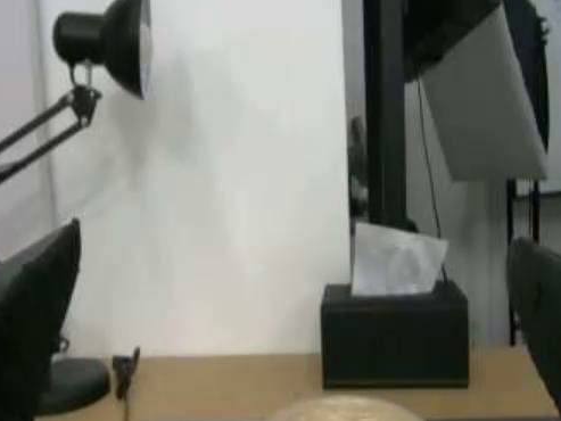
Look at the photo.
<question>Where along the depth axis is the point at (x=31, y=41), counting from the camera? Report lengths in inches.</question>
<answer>37.5 inches.</answer>
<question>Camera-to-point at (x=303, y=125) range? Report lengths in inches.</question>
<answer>36.9 inches.</answer>
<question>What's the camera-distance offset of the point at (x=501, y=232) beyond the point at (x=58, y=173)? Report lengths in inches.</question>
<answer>82.1 inches.</answer>
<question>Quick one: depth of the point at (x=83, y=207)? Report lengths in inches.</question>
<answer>38.9 inches.</answer>
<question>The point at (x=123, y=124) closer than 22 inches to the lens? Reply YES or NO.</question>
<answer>NO.</answer>
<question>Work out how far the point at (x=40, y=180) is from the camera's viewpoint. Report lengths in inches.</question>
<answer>37.9 inches.</answer>
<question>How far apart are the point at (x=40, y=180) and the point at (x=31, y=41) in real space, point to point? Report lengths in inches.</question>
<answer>7.1 inches.</answer>
